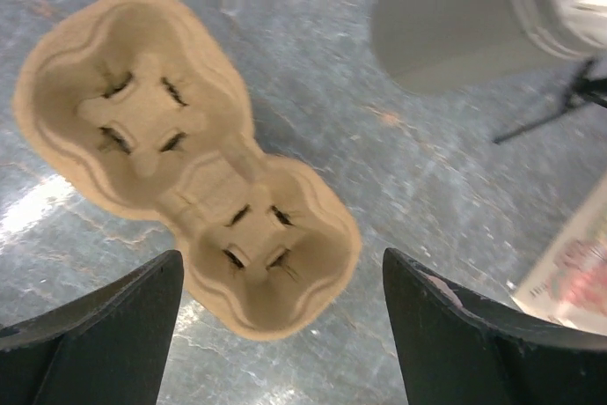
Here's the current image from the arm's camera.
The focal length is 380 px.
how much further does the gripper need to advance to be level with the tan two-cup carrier about 7.4 cm
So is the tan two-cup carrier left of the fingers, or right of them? left
